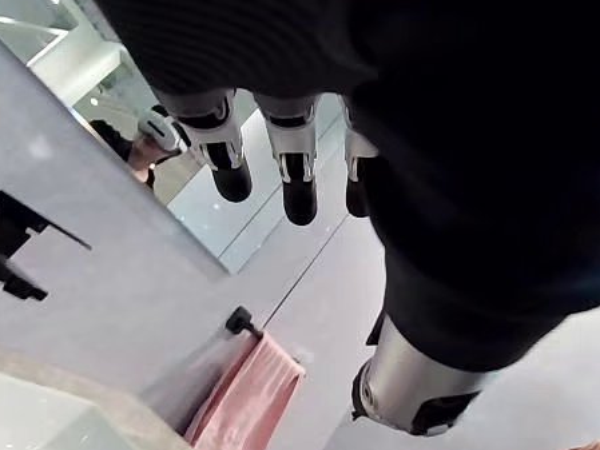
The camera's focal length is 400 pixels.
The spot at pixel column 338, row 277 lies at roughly 115.7 centimeters from the camera.
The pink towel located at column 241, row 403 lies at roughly 93.0 centimeters from the camera.
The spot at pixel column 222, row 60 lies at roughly 7.0 centimeters from the camera.
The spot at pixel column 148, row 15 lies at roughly 6.3 centimeters from the camera.
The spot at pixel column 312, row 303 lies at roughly 108.3 centimeters from the camera.
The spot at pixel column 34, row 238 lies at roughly 55.1 centimeters from the camera.
